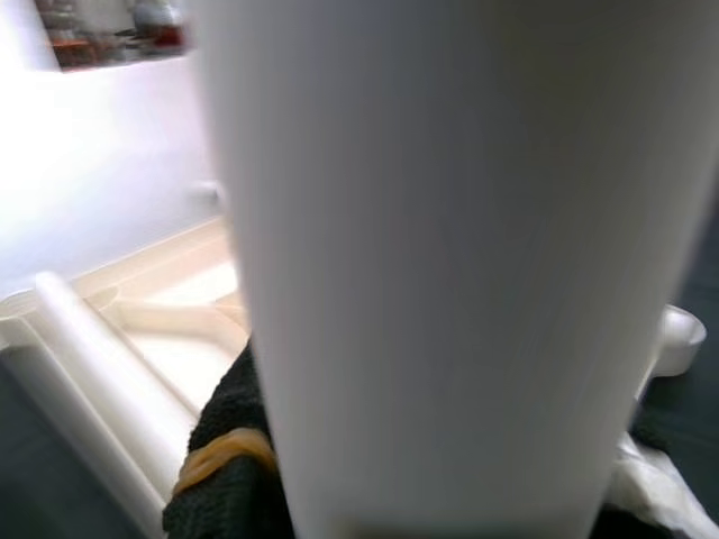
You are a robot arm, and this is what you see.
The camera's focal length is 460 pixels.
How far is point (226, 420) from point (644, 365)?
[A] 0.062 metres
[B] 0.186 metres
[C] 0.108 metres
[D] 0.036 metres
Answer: A
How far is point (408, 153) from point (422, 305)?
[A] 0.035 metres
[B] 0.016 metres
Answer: B
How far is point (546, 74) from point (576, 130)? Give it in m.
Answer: 0.006 metres
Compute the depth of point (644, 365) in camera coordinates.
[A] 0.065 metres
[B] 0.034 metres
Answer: A
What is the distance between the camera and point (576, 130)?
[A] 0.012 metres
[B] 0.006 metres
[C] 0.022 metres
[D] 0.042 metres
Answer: D
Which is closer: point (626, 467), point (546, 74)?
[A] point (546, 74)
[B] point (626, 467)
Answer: A
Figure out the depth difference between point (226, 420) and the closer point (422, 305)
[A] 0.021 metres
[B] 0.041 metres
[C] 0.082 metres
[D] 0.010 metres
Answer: A
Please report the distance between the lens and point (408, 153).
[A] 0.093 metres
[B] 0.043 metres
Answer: B
